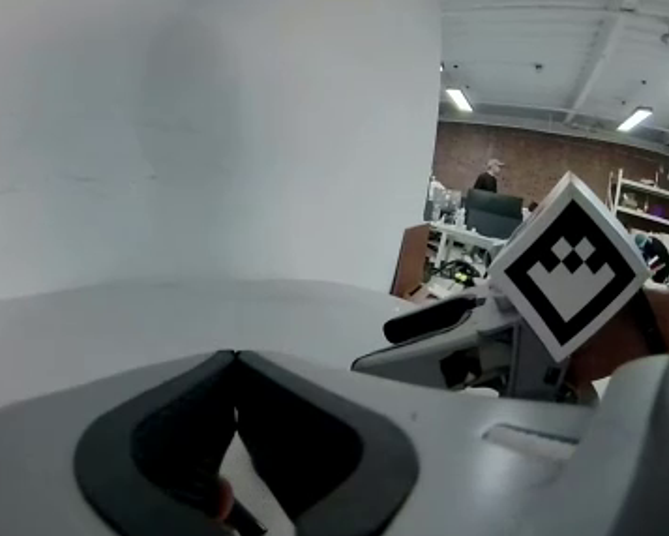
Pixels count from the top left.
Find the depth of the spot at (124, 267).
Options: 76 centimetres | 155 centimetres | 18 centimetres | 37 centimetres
37 centimetres
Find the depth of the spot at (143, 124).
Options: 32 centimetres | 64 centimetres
32 centimetres
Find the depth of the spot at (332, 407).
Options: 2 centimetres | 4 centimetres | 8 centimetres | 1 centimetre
8 centimetres
